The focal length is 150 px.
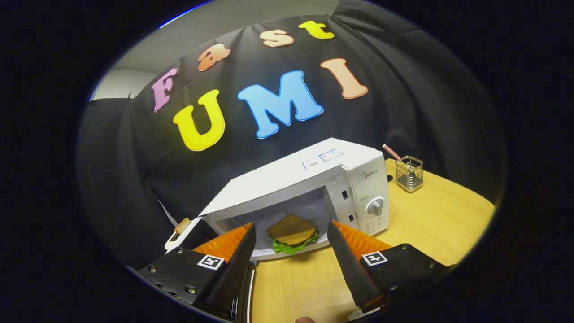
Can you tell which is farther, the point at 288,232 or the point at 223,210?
the point at 288,232

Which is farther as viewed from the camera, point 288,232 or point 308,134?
point 308,134

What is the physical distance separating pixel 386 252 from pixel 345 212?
224mm

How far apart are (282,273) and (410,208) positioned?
41.7 centimetres

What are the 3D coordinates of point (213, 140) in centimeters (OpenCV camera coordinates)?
(-39.7, -15.8, 67.0)

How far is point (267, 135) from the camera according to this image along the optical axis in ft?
2.211

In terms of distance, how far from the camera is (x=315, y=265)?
0.915 feet

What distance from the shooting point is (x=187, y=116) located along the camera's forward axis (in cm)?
63.6

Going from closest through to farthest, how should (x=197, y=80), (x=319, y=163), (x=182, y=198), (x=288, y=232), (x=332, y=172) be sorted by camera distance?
(x=332, y=172) → (x=319, y=163) → (x=288, y=232) → (x=197, y=80) → (x=182, y=198)

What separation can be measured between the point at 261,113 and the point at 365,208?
62.7cm

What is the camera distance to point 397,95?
20.93 inches

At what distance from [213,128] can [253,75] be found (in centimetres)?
37.9

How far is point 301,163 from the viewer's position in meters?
0.346

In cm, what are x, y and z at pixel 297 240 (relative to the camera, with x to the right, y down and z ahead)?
(1.6, 19.4, 30.1)

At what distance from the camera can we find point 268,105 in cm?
64.0

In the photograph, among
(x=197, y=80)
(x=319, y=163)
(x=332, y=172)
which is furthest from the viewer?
(x=197, y=80)

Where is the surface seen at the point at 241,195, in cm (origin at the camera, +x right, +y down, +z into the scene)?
(-10.4, 6.7, 29.2)

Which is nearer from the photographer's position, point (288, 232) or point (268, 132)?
point (288, 232)

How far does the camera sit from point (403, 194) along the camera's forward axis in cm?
38.0

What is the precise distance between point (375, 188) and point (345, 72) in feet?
2.412

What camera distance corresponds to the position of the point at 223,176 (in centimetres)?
71.0

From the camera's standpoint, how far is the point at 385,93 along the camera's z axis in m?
0.566

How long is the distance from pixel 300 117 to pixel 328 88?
24.0 centimetres
